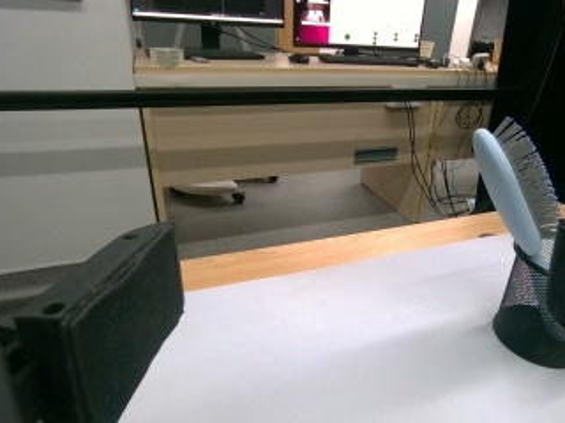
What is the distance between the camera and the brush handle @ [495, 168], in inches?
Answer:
~11.5 in
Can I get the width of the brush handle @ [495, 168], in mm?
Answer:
~23 mm
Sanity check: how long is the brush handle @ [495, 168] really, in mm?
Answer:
~116 mm
